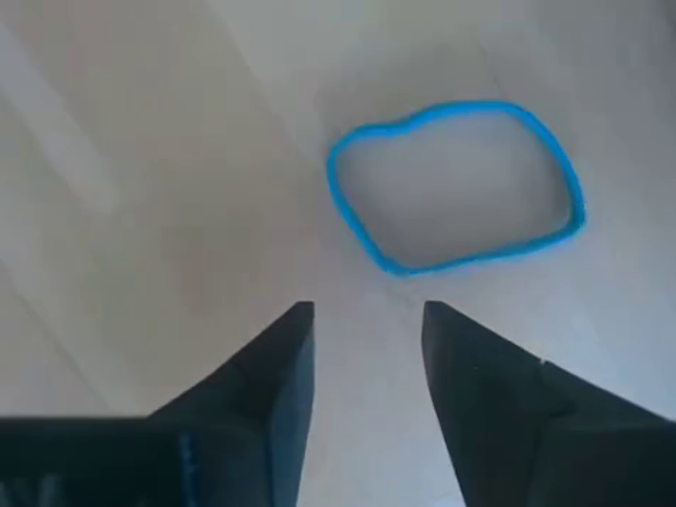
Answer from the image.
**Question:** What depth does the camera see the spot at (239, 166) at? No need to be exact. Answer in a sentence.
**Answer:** The estimated depth of the spot at (239, 166) from the camera is 5 inches.

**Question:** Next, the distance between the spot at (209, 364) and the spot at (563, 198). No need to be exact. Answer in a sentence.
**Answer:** distance from the spot at (209, 364) to the spot at (563, 198) is roughly 4 inches

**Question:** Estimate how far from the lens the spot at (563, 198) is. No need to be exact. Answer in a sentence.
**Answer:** As far as I can tell, the spot at (563, 198) is 5 inches from the camera.

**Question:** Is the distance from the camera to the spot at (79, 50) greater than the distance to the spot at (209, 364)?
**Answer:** no

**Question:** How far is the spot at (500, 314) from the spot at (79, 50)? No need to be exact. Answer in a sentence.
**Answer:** The vector from the spot at (500, 314) to the spot at (79, 50) has a length of 5 inches.

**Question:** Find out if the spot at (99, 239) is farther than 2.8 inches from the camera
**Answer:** yes

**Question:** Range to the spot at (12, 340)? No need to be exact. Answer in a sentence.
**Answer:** As far as I can tell, the spot at (12, 340) is 5 inches from the camera.

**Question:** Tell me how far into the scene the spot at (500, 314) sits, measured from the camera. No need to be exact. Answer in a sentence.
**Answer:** The spot at (500, 314) is at a depth of 5 inches.

